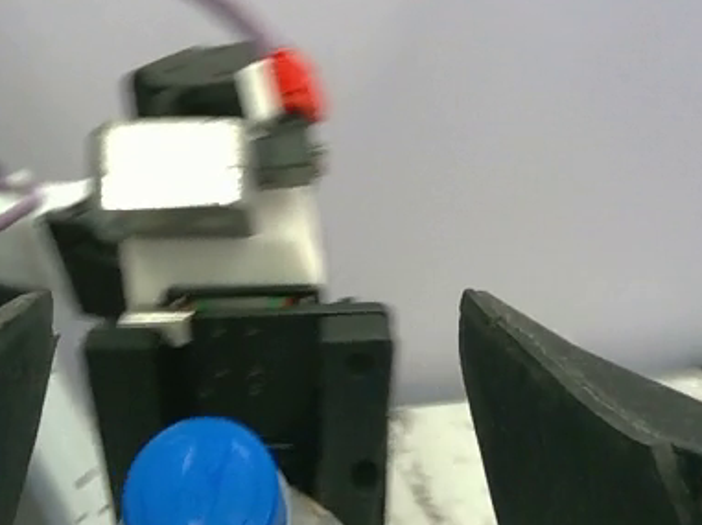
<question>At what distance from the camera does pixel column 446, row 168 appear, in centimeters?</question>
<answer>79.0 centimeters</answer>
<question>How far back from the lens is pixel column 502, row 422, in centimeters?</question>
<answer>12.5 centimeters</answer>
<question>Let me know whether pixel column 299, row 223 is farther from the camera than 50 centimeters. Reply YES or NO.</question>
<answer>NO</answer>
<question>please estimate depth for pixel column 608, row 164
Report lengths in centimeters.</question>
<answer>83.1 centimeters</answer>
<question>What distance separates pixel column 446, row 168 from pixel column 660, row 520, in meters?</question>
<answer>0.731 meters</answer>
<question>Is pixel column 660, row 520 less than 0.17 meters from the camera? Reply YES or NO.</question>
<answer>YES</answer>
